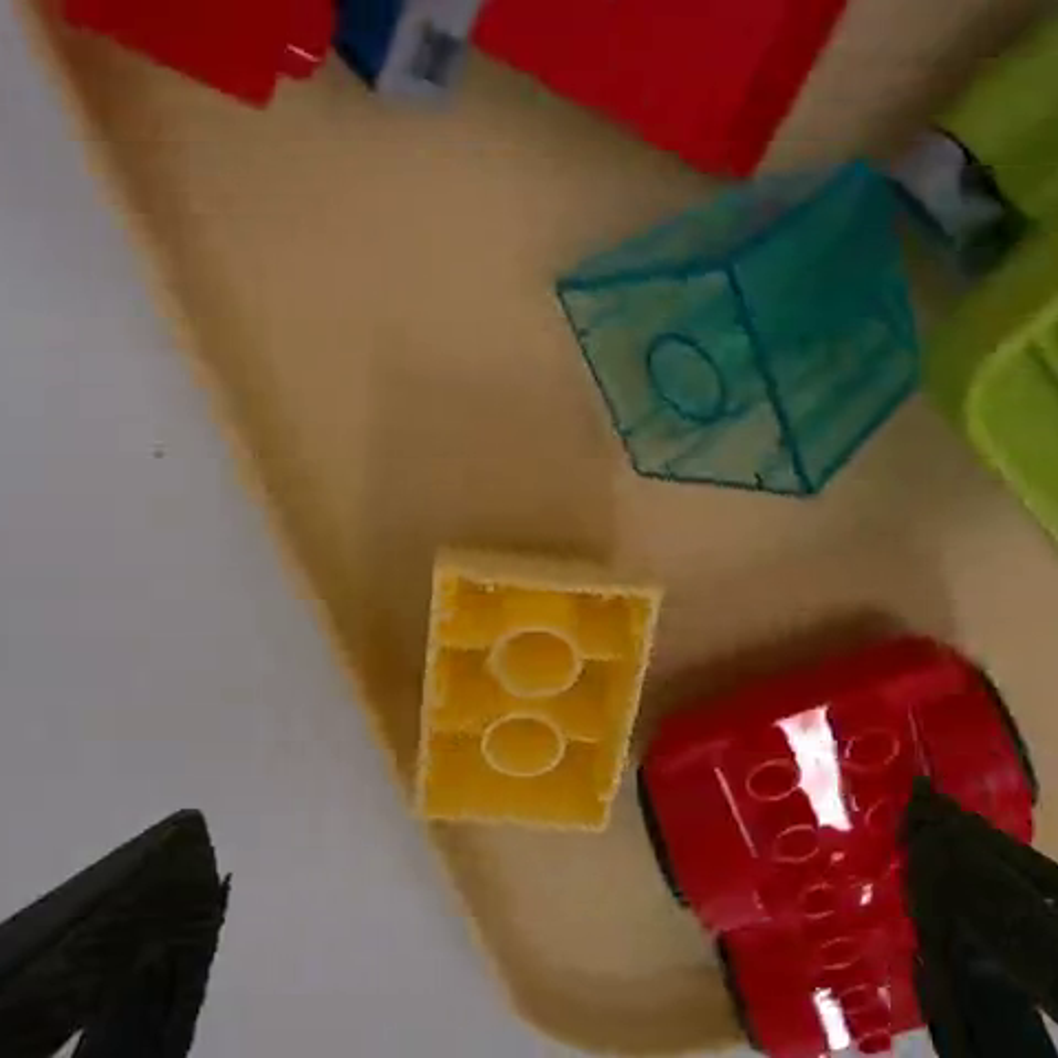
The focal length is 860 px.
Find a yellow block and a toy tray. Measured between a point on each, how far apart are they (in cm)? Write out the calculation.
Yellow block: at (541, 644), depth ~ 13.3 cm
Toy tray: at (353, 252), depth ~ 12.3 cm
Gap across the image ~ 6.3 cm
Depth gap = 13.3 - 12.3 = 1.0 cm
Total distance = sqrt(gap across the image**2 + depth gap**2) = sqrt(6.3**2 + 1.0**2) = 6.4 cm
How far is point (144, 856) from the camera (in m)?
0.079
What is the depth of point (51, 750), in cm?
17.4
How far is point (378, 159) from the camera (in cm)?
11.7
